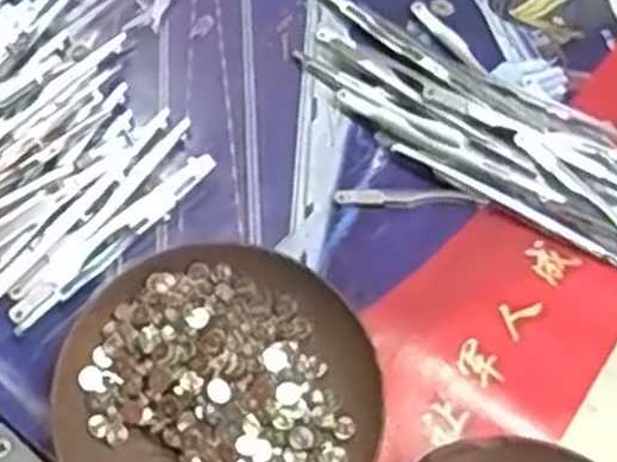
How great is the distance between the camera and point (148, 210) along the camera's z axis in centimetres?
36.5

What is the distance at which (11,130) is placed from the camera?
0.36 m

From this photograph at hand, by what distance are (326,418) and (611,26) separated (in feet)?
0.79

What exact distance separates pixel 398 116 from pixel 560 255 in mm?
88

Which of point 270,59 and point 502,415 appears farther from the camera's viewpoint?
point 270,59

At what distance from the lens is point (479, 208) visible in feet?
1.27

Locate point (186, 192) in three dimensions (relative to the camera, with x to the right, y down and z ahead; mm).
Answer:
(-50, -16, 370)

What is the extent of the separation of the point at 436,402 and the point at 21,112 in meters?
0.20

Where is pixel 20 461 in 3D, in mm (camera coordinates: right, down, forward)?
(-101, 81, 317)

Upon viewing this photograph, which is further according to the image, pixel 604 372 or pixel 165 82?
pixel 165 82

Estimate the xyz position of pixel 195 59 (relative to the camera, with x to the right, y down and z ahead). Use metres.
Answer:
(-0.051, -0.078, 0.407)

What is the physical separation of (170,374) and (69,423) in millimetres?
39

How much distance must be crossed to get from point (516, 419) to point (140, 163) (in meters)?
0.18

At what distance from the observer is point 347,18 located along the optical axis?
0.42 metres

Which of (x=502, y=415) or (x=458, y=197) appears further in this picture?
(x=458, y=197)

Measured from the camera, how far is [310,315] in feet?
1.15

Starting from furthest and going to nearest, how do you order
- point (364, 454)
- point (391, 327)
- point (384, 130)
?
point (384, 130)
point (391, 327)
point (364, 454)

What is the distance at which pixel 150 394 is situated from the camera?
325 millimetres

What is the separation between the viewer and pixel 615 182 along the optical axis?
0.39 m

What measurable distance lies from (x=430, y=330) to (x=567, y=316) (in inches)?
2.21

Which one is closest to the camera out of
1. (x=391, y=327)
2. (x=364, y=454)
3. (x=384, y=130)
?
(x=364, y=454)

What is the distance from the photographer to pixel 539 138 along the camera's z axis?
1.279 ft

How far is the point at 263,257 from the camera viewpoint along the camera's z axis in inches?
13.90
